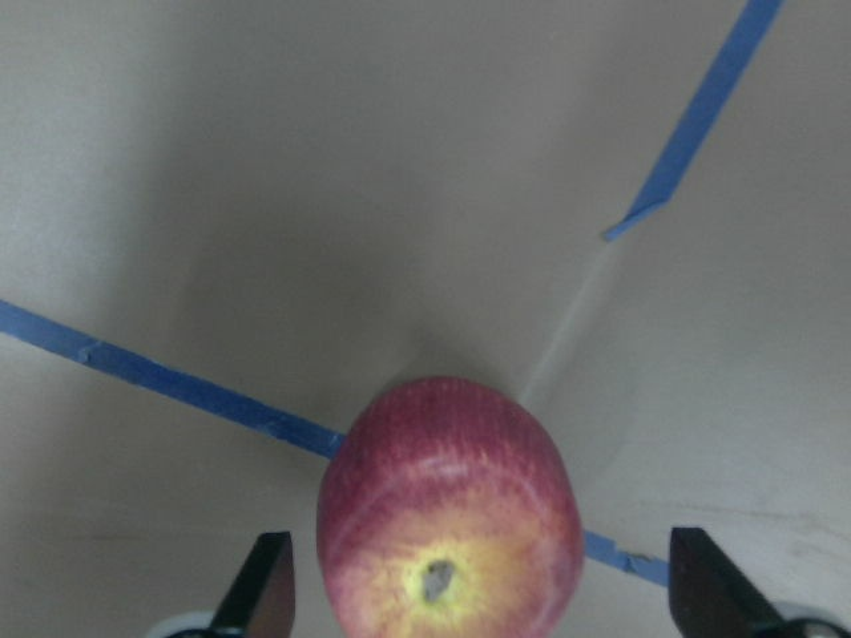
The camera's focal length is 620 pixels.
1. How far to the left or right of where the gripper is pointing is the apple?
Left: 7 millimeters.
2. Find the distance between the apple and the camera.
146 millimeters.
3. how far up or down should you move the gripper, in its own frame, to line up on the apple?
Up: 10 millimeters.
